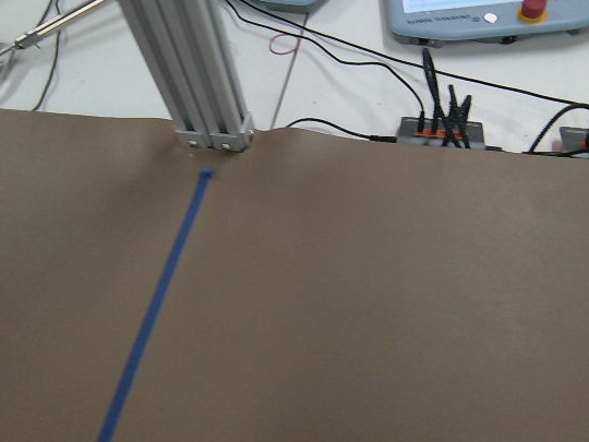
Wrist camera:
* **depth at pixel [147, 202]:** 18.3 inches
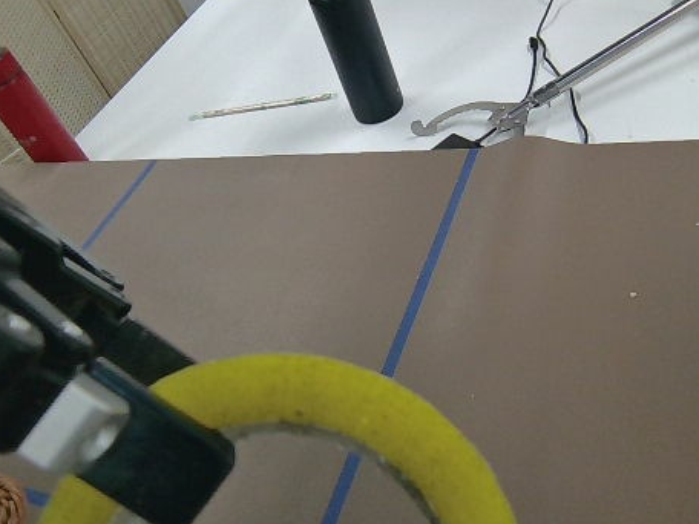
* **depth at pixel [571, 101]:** 32.6 inches
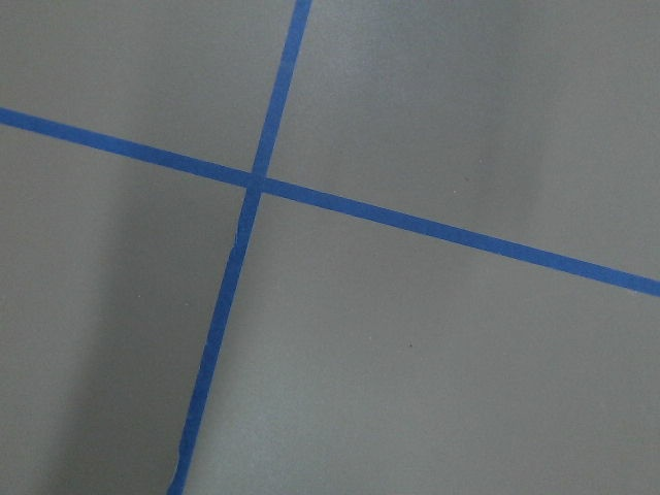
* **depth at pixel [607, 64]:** 12.4 inches
